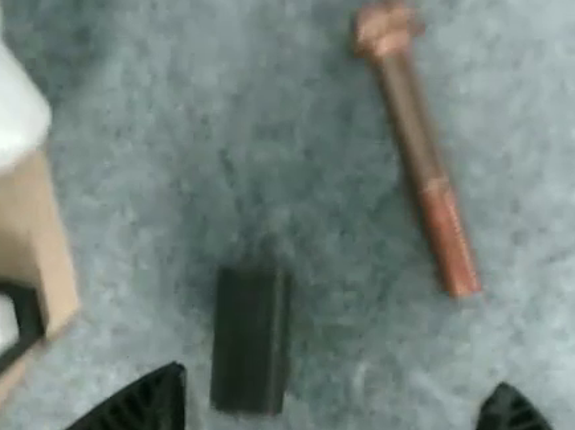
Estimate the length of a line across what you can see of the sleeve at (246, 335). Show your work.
Actual size ≈ 1.8 cm
Edges: (214, 334), (289, 338)
Size in pixels = √((289 − 214)² + (338 − 334)²) = 75 px
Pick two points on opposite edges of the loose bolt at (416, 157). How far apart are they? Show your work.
Actual size ≈ 7.1 cm
Edges: (379, 0), (447, 289)
Size in pixels = √((447 − 379)² + (289 − 0)²) = 297 px
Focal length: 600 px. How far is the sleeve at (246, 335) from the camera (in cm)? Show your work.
Distance = focal length × actual size / size in pixels = 600 × 1.8 / 75 = 14.4 cm
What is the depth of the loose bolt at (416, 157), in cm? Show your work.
Distance = focal length × actual size / size in pixels = 600 × 7.1 / 297 = 14.3 cm
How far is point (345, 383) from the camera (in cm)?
14.8
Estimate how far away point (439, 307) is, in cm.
15.0
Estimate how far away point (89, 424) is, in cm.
10.1
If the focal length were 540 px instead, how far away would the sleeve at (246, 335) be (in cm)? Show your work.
Distance = focal length × actual size / size in pixels = 540 × 1.8 / 75 = 13.0 cm
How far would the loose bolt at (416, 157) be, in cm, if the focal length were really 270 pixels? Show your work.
Distance = focal length × actual size / size in pixels = 270 × 7.1 / 297 = 6.5 cm
